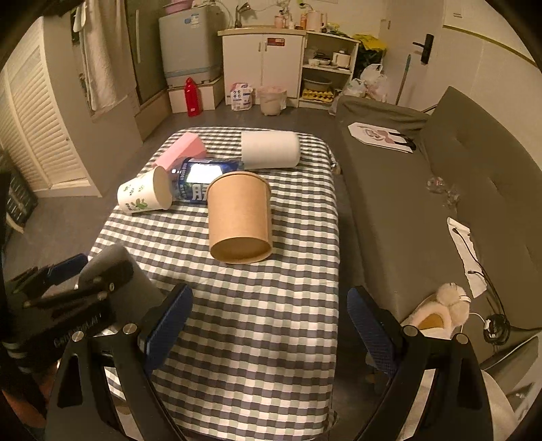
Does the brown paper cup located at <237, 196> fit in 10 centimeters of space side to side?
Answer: yes
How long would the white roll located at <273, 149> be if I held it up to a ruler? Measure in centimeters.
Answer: 10.0
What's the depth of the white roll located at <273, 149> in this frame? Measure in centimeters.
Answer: 33.6
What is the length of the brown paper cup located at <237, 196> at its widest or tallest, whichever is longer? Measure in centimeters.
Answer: 11.7
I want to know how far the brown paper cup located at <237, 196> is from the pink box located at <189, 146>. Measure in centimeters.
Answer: 19.6
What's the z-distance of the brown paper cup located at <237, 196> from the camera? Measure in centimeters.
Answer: 23.3
